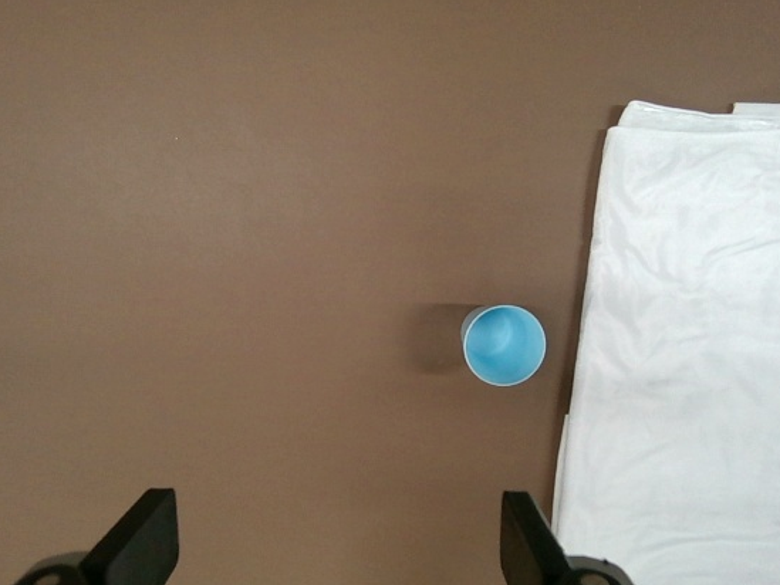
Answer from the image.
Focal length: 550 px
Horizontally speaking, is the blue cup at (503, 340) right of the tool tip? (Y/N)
Y
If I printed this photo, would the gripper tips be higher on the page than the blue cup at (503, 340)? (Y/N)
N
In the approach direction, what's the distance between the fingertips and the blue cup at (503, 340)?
0.411 m
